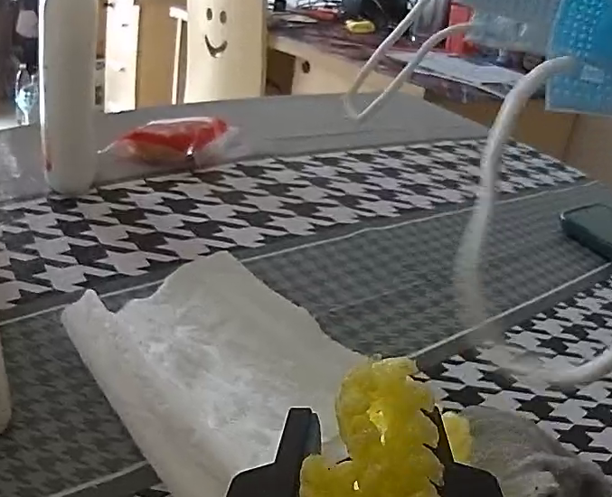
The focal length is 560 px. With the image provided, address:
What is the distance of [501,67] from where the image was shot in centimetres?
112.7

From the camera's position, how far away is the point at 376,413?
0.088 m

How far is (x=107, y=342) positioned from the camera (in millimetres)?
213

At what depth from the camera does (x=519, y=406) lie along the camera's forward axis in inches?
8.83

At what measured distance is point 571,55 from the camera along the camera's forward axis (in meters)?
0.095

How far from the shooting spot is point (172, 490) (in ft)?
0.545

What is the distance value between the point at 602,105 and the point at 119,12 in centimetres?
199.7

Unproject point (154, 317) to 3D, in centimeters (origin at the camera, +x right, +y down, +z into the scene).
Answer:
(-6.9, 3.1, 24.6)

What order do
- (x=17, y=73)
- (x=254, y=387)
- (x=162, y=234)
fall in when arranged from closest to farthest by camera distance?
(x=254, y=387)
(x=162, y=234)
(x=17, y=73)

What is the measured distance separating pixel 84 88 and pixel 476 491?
1.084ft

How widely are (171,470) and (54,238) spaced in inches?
7.33

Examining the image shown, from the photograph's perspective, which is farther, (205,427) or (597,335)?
(597,335)

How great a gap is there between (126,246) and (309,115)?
31.4 centimetres

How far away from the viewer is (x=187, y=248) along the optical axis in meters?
0.311

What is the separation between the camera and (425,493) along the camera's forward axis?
2.98 inches

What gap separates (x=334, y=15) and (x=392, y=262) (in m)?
1.208

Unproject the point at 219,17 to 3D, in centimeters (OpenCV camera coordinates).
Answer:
(-20.3, -52.0, 117.4)

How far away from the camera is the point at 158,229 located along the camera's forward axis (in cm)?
32.6

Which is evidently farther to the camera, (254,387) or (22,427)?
(254,387)

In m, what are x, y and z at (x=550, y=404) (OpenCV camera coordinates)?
(0.110, 0.070, 0.228)

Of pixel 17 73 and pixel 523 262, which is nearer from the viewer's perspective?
pixel 523 262

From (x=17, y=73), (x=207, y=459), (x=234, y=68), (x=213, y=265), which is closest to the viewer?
(x=207, y=459)

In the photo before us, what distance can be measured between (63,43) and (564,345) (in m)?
0.340
